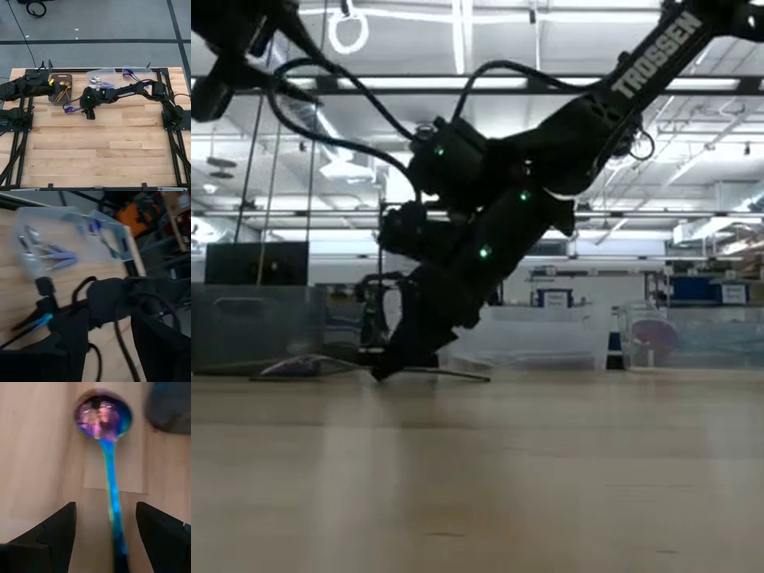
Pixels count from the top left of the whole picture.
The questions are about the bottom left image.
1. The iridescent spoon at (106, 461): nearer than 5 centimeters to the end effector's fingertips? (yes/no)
yes
